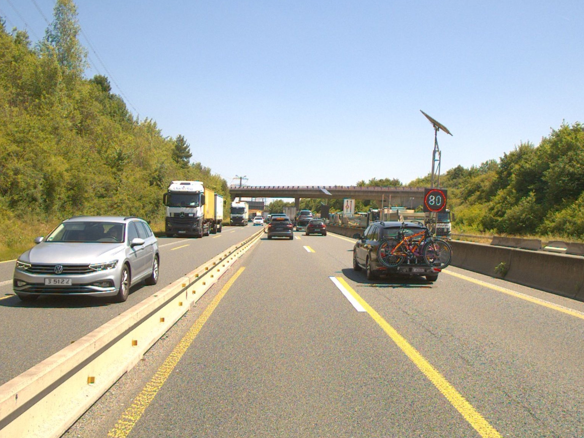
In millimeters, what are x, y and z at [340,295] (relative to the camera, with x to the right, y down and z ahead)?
(980, 1461, 12311)

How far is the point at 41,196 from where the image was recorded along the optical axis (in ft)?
105

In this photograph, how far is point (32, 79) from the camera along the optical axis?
43.8 meters

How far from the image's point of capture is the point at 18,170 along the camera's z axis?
96.9 feet

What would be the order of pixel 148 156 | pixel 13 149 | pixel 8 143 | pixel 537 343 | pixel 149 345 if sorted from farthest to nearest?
pixel 148 156
pixel 8 143
pixel 13 149
pixel 537 343
pixel 149 345

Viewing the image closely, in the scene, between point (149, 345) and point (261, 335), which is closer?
point (149, 345)

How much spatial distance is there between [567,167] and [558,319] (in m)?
65.1

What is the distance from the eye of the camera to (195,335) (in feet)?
26.1

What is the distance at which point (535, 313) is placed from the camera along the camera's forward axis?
1007 centimetres

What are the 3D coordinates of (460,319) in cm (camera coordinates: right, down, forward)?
(261, 148, 948)

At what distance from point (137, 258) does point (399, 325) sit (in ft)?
17.8

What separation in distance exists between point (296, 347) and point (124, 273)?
5261 mm

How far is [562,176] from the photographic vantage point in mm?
68101

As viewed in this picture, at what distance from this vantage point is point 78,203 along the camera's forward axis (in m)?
37.3

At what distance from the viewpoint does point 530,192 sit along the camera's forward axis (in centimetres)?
7125

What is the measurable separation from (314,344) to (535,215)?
6833 centimetres

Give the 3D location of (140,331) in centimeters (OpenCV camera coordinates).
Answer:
(-166, 117, 675)

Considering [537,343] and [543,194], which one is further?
[543,194]

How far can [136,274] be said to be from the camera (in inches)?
460

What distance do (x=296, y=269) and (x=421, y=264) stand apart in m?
5.14

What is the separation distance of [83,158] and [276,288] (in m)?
29.5

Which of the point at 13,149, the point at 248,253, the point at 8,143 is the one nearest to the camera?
the point at 248,253

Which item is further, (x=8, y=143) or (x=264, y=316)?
(x=8, y=143)
